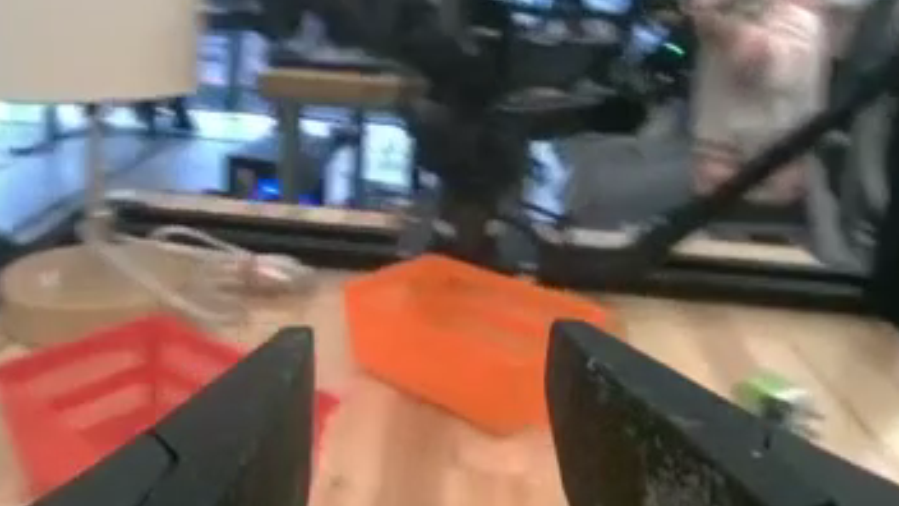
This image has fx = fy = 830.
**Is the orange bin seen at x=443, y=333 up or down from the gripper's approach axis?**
down

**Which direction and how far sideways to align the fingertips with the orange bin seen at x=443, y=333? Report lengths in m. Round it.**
right 0.03

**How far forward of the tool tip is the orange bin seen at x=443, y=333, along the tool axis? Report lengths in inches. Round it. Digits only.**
13

